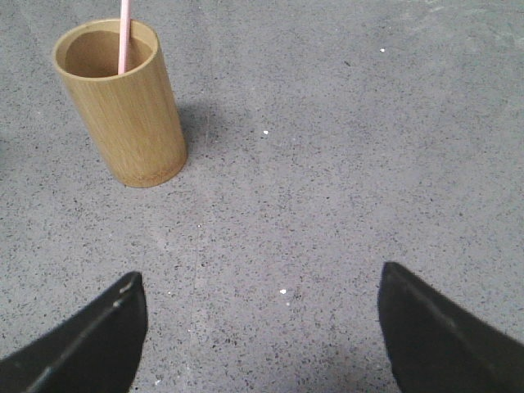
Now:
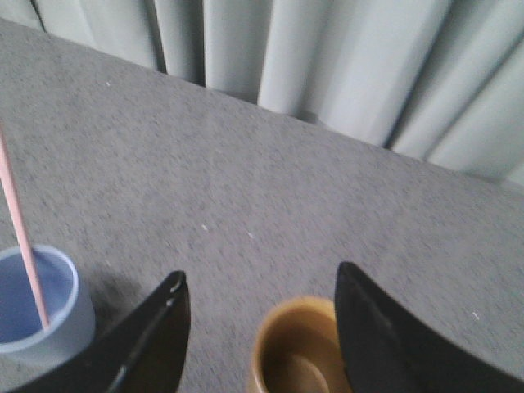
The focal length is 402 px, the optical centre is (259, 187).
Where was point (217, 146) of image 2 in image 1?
[35, 29]
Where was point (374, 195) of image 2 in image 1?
[186, 20]
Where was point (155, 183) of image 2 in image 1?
out of view
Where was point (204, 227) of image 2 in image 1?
[38, 83]
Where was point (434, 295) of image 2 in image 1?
[248, 64]
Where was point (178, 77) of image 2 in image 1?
out of view
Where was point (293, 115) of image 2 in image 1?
out of view
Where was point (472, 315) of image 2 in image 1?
[280, 66]
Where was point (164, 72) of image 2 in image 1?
out of view
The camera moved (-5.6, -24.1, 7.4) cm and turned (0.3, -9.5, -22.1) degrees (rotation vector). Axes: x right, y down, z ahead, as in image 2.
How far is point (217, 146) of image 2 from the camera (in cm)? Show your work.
Match in image 1: (35, 29)
Lens distortion: small
Without the rotation = (35, 29) rotated by (-0.3, 9.5, 22.1) degrees = (183, -15)
Shift in y = -15 - 146 = -161 px
Pixels from centre = -15 - 187 = -202 px
Depth = (focal length * move down - pixels from centre * move ahead) / shift = (402 * (-24.1) - (-202) * 7.4) / (-161) = (-9688.2 - (-1494.8)) / (-161) = -8193.4 / (-161) = 50.9 cm
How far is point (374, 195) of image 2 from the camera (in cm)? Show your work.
Match in image 1: (186, 20)
Lens distortion: small
Without the rotation = (186, 20) rotated by (-0.3, 9.5, 22.1) degrees = (319, 20)
Shift in y = 20 - 195 = -175 px
Pixels from centre = 20 - 187 = -167 px
Depth = (focal length * move down - pixels from centre * move ahead) / shift = (402 * (-24.1) - (-167) * 7.4) / (-175) = (-9688.2 - (-1235.8)) / (-175) = -8452.4 / (-175) = 48.3 cm
